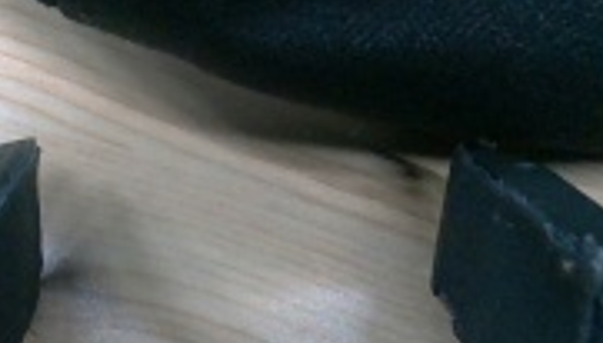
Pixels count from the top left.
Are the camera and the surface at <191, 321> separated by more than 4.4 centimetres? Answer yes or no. Yes
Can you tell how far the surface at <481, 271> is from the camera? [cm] 8.7
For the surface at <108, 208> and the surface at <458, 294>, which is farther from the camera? surface at <108, 208>
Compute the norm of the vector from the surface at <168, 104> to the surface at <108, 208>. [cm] 2.2
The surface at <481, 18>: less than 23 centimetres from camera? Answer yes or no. Yes
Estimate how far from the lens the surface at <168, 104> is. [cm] 12.3
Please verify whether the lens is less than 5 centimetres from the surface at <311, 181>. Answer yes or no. No
